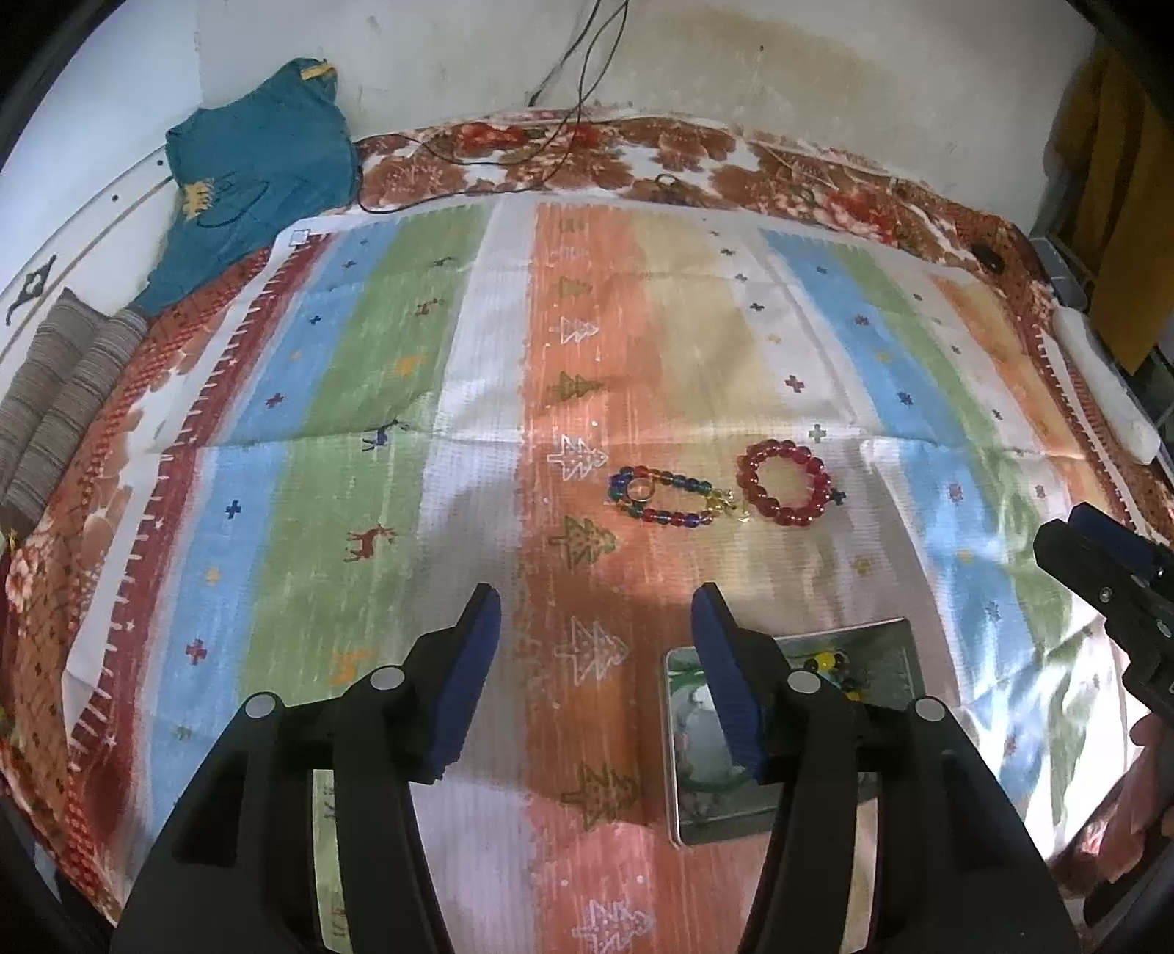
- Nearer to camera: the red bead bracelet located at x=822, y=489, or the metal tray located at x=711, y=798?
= metal tray
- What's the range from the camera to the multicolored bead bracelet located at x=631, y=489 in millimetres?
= 308
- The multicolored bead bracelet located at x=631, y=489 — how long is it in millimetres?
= 91
